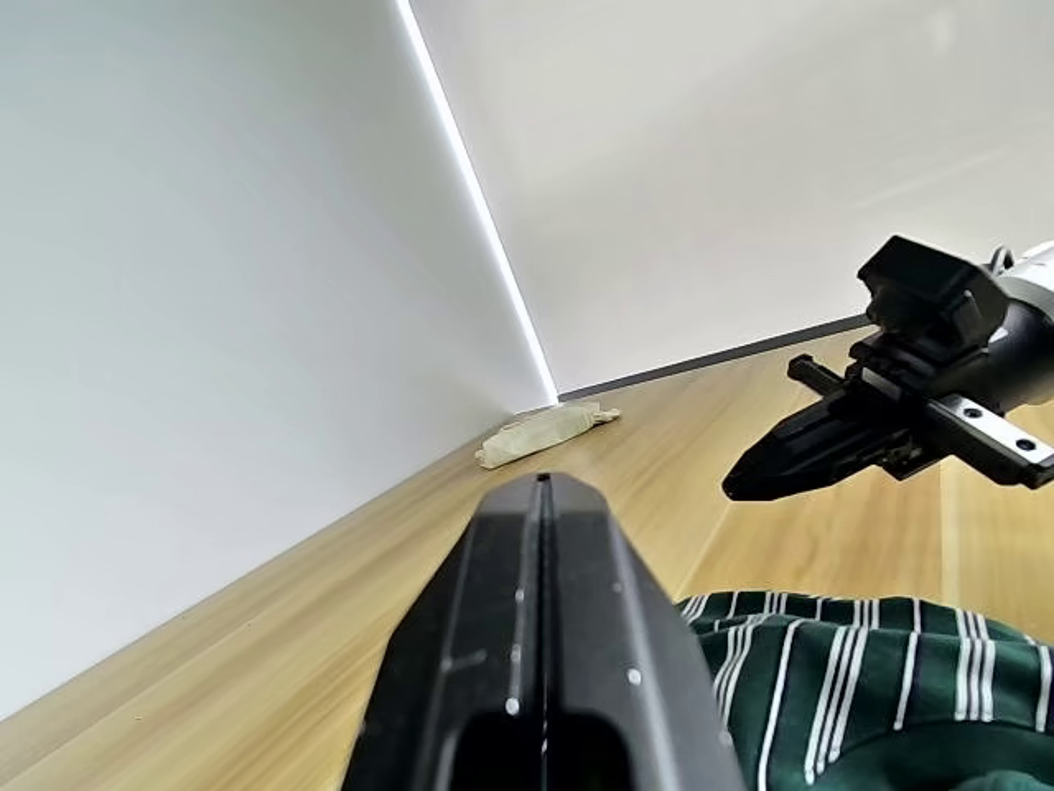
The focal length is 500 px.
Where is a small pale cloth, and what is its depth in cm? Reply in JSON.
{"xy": [565, 421], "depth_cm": 77.4}
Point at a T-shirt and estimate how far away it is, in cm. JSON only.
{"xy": [844, 692], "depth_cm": 20.1}
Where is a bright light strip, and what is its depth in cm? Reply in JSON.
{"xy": [425, 65], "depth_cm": 94.0}
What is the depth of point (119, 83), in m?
0.607
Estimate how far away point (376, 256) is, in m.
0.845
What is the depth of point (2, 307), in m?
0.511
